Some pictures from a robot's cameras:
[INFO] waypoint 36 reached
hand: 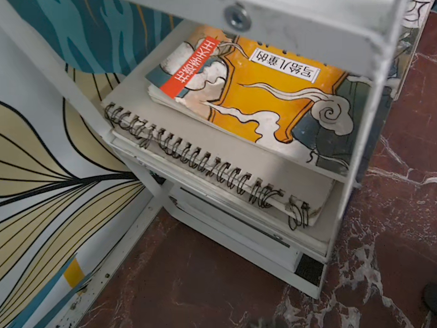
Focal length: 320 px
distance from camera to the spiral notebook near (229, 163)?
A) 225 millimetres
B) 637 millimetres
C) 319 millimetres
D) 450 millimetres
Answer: A
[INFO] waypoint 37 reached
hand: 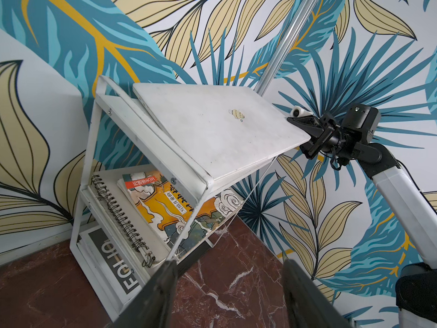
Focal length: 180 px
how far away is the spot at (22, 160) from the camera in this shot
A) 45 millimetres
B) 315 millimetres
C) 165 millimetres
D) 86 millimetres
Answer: B
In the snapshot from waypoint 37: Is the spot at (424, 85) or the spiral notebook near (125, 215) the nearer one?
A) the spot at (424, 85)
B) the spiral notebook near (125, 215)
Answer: B
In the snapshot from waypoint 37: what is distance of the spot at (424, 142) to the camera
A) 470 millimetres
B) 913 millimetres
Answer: A
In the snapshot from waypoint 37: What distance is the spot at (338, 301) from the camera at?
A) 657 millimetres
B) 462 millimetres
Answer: A
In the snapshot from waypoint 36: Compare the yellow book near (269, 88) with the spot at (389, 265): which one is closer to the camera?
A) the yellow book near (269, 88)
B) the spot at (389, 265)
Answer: A
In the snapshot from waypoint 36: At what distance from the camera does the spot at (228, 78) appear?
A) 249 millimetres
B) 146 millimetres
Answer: A
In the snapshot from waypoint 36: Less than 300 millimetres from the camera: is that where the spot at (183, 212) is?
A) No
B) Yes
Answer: A
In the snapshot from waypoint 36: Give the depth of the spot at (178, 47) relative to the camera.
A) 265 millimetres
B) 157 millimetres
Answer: A
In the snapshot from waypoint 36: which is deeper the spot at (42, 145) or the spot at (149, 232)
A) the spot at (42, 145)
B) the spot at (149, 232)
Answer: B
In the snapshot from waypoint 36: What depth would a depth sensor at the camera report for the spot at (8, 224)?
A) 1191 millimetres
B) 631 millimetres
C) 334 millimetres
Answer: C
